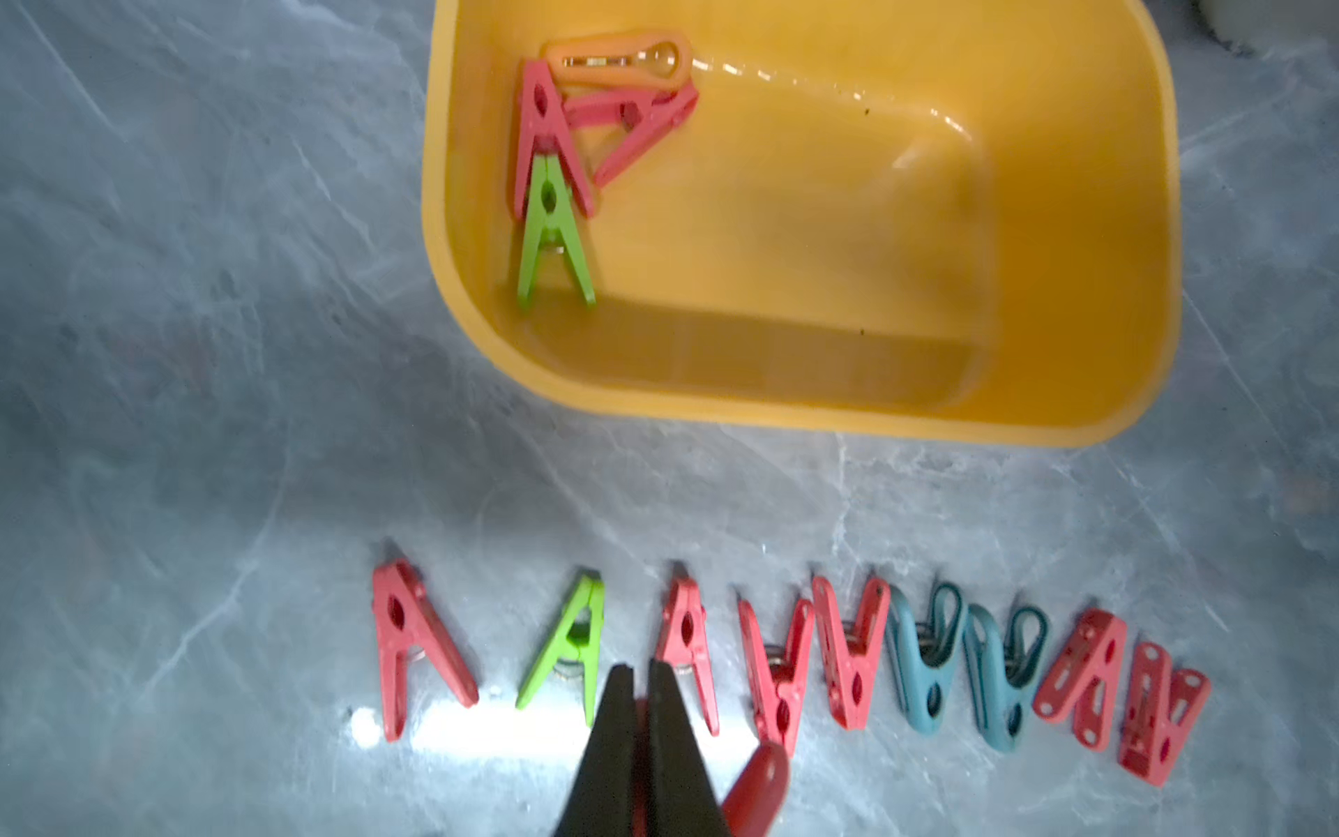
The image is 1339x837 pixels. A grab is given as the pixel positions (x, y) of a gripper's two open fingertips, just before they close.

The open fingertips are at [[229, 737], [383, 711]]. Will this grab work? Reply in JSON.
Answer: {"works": false, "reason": "misses"}

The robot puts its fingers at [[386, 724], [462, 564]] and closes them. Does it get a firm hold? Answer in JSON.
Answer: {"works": false, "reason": "slips"}

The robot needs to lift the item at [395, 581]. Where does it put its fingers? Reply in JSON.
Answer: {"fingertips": [[351, 653], [493, 631]]}

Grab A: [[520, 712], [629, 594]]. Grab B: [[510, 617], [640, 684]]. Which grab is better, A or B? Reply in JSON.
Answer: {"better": "B", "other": "slips"}

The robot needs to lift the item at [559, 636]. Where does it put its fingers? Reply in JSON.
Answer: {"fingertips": [[522, 628], [624, 669]]}

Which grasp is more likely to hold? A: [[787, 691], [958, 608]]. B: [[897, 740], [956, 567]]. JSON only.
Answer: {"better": "B", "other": "blocked"}

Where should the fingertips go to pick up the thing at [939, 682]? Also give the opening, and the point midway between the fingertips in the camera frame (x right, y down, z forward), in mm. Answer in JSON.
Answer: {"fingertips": [[872, 762], [880, 537]], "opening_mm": 87, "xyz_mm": [98, 91, 200]}

